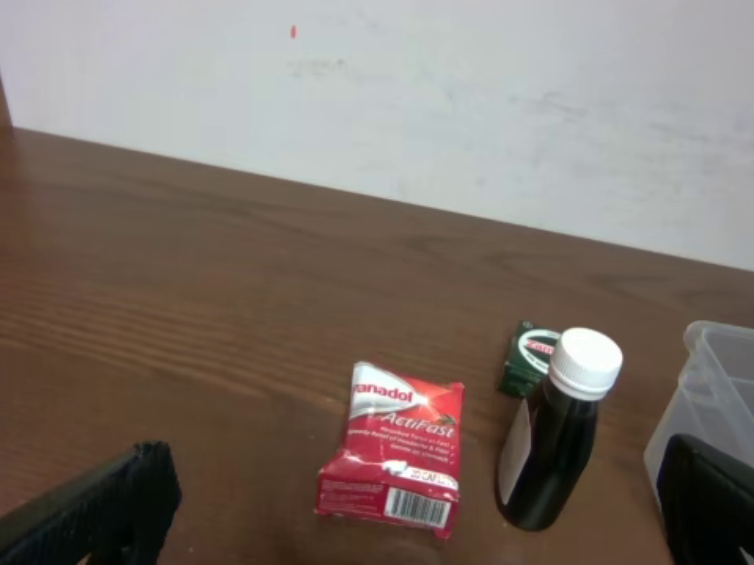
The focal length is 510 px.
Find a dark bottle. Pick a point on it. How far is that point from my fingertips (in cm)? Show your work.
Where the fingertips would meet: at (401, 464), depth ≈ 9.5 cm
Dark bottle: at (550, 438), depth ≈ 24.0 cm
Ahead = object depth - fingertip depth = 24.0 - 9.5 = 14.5 cm
Right of the fingertips ≈ 6.9 cm
Down from the fingertips ≈ 3.9 cm
Straight-line distance = √(ahead² + right² + down²) = √(14.5² + 6.9² + 3.9²) = 16.5 cm
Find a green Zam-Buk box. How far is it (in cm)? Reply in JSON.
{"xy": [533, 342], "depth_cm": 37.3}
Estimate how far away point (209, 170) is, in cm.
61.7
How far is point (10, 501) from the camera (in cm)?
24.5
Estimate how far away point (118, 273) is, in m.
0.41
